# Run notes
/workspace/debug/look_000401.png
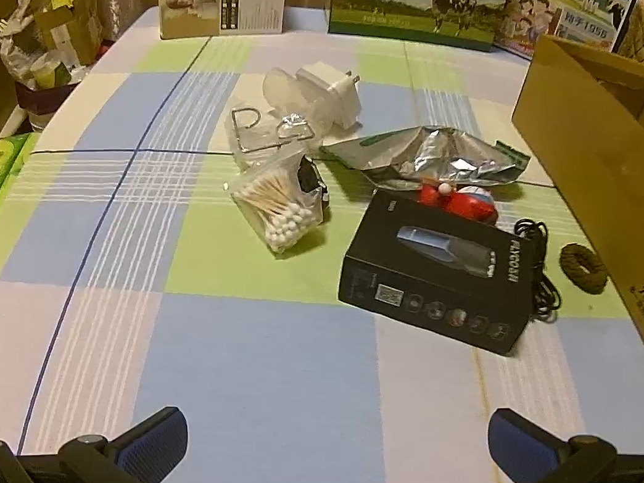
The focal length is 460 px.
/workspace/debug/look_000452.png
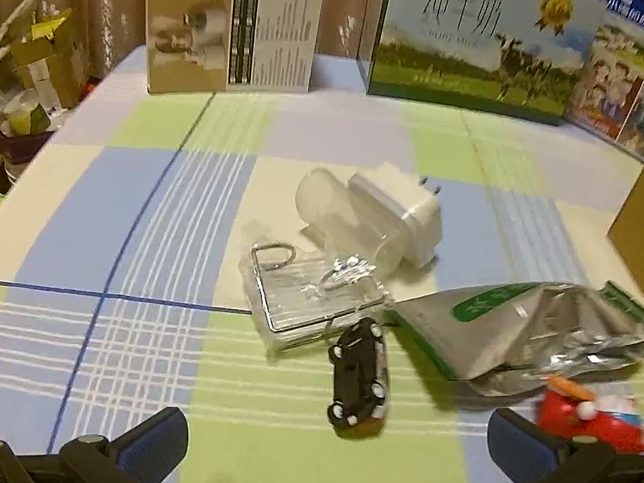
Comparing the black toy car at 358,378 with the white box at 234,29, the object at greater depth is the white box.
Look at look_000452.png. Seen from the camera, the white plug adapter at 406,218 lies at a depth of 270 mm.
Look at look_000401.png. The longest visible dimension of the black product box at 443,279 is 123 mm.
